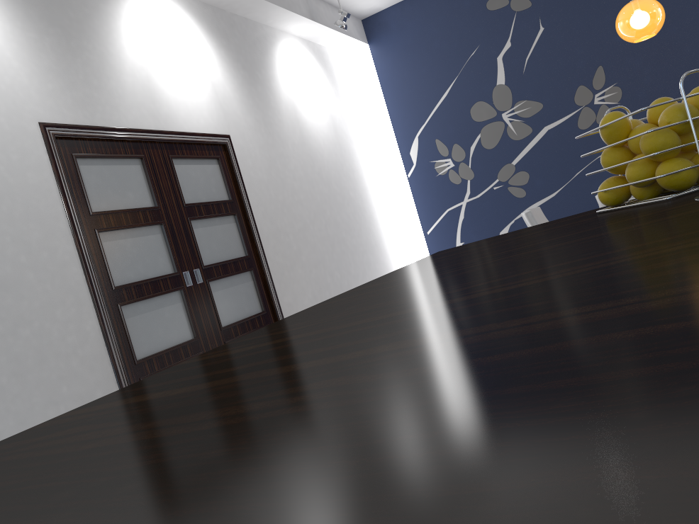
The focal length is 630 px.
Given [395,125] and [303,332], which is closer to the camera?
[303,332]

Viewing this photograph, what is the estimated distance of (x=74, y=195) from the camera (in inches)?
140

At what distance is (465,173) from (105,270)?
4.67 m

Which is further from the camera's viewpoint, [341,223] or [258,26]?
[341,223]

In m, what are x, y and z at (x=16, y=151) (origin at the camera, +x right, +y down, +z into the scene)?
(-1.73, -0.57, 3.27)

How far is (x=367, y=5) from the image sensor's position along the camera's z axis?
710 centimetres

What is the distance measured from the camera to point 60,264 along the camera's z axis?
3337 millimetres

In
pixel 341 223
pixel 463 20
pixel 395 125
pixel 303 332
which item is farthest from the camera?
pixel 395 125

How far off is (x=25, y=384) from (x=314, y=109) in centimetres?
427

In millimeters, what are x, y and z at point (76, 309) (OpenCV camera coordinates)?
(-1457, 255, 3352)

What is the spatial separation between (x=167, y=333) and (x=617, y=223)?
139 inches

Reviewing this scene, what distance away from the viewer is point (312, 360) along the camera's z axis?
41 cm

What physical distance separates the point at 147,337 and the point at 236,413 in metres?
3.68

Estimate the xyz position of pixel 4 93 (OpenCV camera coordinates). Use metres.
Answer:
(-1.81, -0.89, 3.30)

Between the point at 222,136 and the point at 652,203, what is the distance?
4312 mm

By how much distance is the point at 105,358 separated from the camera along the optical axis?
3437mm

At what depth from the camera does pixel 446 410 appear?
0.72ft

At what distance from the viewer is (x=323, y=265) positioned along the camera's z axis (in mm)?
5839

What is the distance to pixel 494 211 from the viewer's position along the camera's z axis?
23.5 feet

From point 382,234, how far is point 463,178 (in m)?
1.15

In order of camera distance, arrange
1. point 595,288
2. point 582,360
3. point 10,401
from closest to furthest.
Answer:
point 582,360
point 595,288
point 10,401

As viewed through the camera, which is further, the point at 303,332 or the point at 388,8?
the point at 388,8

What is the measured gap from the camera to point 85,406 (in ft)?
1.69
